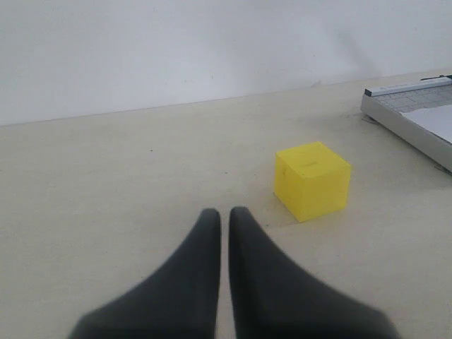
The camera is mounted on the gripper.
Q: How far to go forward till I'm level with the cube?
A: approx. 8.8 inches
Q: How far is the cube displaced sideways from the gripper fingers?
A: right: 4.0 inches
